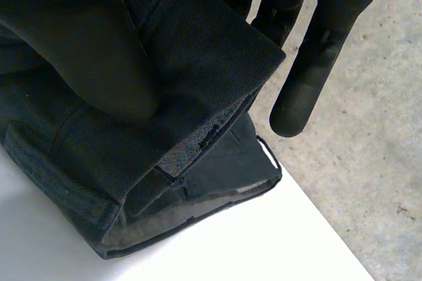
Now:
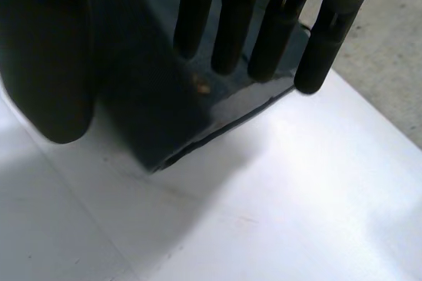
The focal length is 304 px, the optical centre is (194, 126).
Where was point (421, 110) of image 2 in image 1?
[356, 214]
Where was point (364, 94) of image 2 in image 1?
[305, 189]
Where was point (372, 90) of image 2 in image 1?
[312, 186]
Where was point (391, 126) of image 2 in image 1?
[327, 226]
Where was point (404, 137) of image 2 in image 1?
[339, 240]
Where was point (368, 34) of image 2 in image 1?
[312, 131]
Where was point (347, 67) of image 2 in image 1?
[291, 159]
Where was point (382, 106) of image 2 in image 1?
[320, 204]
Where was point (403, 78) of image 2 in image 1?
[341, 180]
